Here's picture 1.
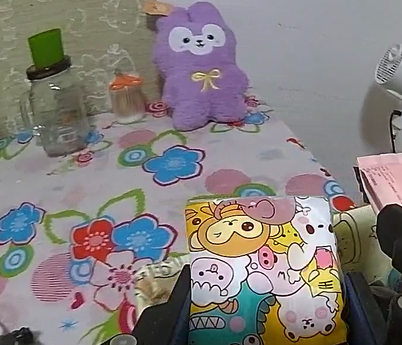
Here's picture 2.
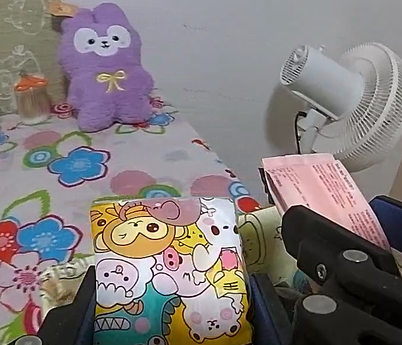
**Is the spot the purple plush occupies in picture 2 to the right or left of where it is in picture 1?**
left

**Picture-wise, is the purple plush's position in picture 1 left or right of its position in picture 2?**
right

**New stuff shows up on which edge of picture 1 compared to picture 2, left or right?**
left

